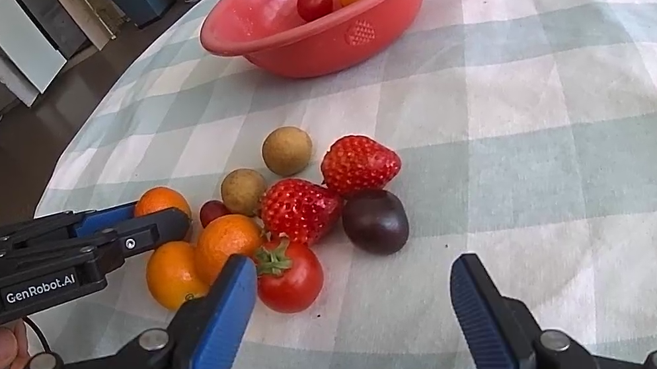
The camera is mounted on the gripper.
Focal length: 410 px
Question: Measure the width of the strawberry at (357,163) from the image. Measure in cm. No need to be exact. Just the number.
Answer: 3

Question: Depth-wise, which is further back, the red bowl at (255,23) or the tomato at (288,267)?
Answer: red bowl

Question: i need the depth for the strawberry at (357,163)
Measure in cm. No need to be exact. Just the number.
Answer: 18

